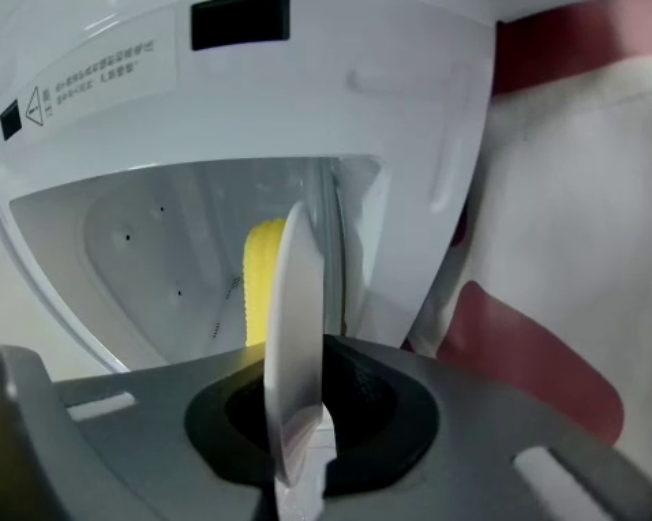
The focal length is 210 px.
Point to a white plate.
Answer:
[295,326]

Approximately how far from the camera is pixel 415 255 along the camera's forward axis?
7.5 centimetres

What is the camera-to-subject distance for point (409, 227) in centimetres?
6.7

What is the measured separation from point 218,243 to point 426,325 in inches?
13.32

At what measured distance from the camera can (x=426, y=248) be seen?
7.4cm

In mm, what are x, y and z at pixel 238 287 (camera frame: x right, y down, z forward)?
(-165, 53, 371)

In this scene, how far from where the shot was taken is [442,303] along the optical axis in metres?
0.106

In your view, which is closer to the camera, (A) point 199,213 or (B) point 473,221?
(B) point 473,221

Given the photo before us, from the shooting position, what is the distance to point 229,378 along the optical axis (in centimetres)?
6.3

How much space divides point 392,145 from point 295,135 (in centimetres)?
2.7

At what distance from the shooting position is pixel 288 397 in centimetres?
7.7

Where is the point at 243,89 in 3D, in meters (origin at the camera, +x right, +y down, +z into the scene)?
(-0.020, -0.041, 0.037)

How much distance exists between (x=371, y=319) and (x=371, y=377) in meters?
0.028

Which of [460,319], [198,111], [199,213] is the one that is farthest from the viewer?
[199,213]

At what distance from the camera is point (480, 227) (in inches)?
2.94

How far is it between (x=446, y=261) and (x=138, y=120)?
0.137m

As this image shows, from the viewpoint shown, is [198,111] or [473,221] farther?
[473,221]

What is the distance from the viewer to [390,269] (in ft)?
0.257
